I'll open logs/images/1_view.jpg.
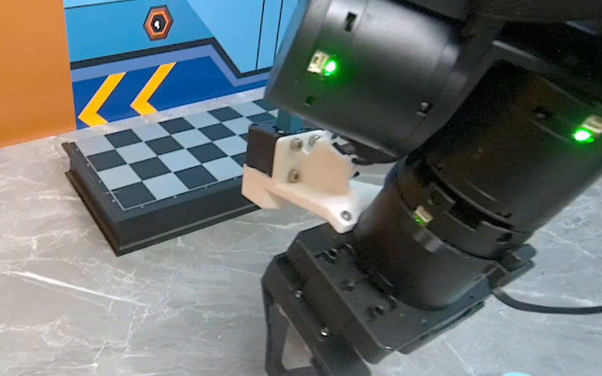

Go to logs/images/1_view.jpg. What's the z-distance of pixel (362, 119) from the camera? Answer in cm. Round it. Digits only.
18
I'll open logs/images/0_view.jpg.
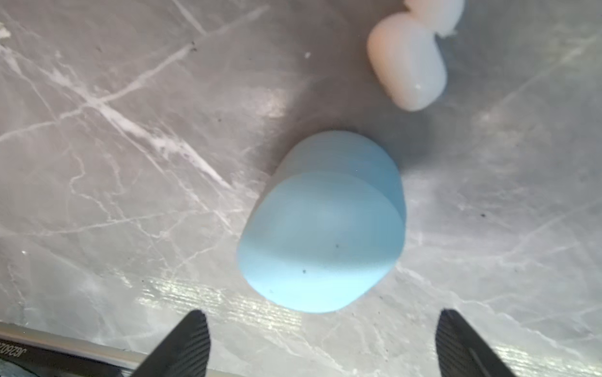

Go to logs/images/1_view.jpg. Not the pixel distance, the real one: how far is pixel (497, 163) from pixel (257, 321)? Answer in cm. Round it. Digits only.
25
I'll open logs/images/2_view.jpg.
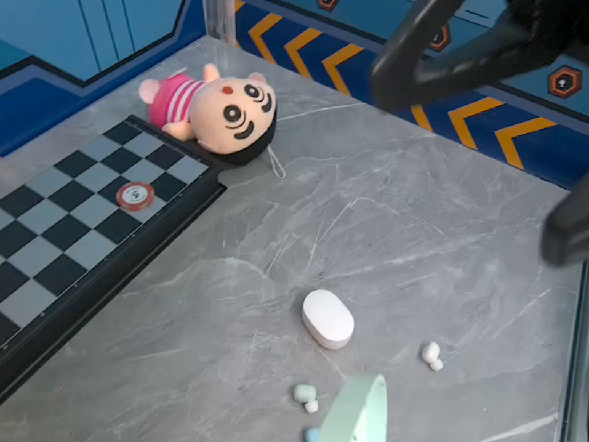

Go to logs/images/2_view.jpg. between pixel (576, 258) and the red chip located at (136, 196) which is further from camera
red chip located at (136, 196)
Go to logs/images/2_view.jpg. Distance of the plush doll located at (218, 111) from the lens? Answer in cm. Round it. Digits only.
52
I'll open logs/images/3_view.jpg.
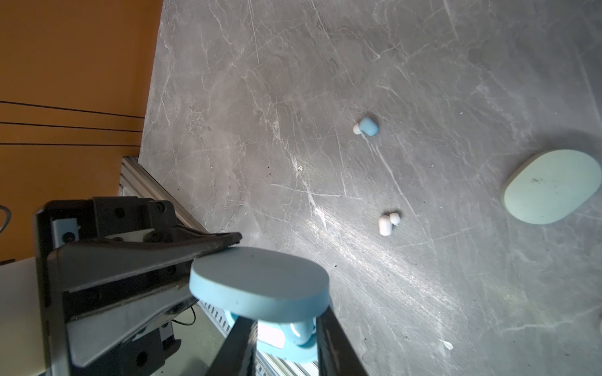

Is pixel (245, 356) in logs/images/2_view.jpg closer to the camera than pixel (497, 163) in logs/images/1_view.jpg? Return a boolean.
False
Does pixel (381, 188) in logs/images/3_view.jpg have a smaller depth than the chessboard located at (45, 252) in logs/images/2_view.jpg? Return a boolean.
True
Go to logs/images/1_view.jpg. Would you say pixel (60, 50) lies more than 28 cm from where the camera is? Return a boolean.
True
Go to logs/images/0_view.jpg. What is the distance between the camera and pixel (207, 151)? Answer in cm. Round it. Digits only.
12
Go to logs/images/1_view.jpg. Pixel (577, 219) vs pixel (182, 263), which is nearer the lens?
pixel (182, 263)
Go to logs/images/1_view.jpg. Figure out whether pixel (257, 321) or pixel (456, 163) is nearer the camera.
pixel (456, 163)
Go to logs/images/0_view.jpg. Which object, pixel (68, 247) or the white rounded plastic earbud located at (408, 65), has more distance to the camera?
pixel (68, 247)
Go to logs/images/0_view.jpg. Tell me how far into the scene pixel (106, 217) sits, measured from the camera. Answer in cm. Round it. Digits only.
15
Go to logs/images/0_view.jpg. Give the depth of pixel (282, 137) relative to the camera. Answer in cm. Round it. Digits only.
10
